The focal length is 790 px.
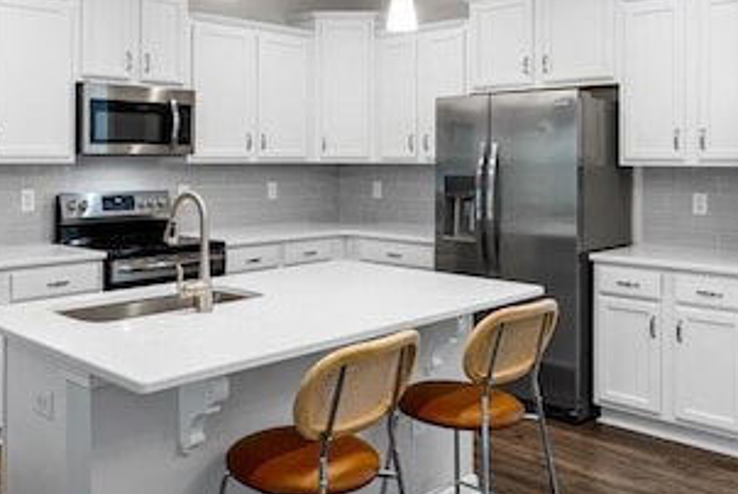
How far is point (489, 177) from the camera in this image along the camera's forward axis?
4.55 meters

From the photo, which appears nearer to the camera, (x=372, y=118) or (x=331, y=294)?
(x=331, y=294)

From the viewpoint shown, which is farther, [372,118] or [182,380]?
[372,118]

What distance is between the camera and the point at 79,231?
14.6 feet

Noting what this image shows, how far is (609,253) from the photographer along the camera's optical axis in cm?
448

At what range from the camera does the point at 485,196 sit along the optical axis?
458cm

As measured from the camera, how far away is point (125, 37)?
14.3ft

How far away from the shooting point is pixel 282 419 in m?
2.66

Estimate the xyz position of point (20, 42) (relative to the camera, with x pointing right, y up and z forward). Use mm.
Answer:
(-1827, 1066, 3913)

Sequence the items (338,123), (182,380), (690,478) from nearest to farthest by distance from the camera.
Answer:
(182,380) < (690,478) < (338,123)

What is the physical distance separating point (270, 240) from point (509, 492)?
7.22 ft

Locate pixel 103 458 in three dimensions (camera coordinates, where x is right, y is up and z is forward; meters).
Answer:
(-0.71, -0.55, 2.13)

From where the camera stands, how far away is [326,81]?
557 centimetres

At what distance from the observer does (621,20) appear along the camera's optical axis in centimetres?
437

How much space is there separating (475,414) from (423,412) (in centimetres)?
16

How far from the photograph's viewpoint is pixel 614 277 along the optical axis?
4.33 metres

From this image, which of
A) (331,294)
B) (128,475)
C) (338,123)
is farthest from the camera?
(338,123)

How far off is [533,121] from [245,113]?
1.91m

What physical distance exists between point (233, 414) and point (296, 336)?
410 millimetres

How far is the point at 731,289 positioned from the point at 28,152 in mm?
3552

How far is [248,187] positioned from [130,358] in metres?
3.79

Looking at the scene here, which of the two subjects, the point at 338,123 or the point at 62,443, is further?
the point at 338,123

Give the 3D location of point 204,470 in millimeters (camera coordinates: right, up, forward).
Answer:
(-494, -649, 2396)
